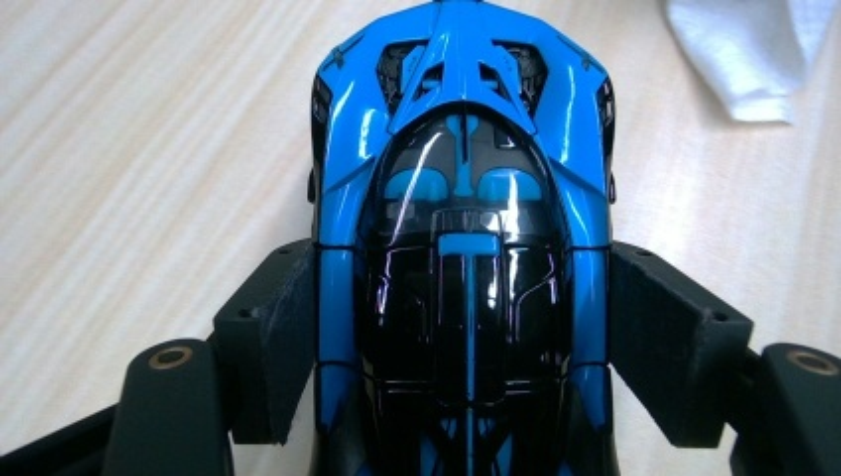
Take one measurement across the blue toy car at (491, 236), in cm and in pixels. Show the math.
Real size ≈ 5.7 cm
Edge pixels: (314, 238), (610, 236)
Size in the image = √((610 − 314)² + (238 − 236)²) = 296 px
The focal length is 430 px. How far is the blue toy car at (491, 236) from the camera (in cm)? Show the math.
Depth = focal length × real size / size in the image = 430 × 5.7 / 296 = 8.3 cm
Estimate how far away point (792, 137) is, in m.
0.143
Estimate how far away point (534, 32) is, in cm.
9.0
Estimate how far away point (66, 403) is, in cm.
12.5
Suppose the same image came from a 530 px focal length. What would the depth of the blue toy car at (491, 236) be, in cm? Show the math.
Depth = focal length × real size / size in the image = 530 × 5.7 / 296 = 10.2 cm
